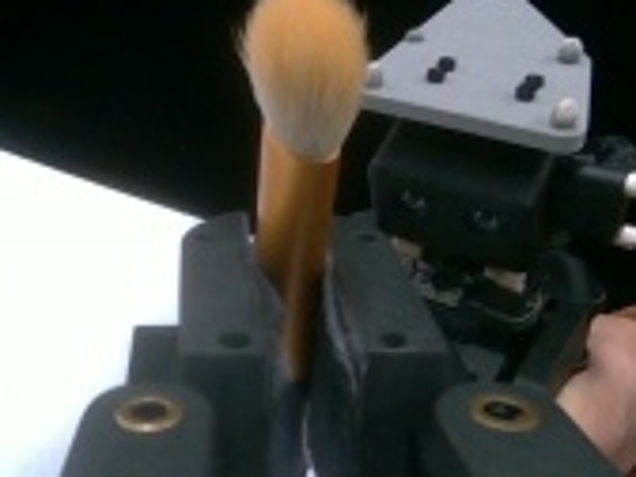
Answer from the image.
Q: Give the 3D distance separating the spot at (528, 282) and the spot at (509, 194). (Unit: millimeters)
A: 32 mm
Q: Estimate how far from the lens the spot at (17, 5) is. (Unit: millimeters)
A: 1060 mm
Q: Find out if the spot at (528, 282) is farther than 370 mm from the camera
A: no
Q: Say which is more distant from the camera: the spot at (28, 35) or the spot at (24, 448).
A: the spot at (28, 35)
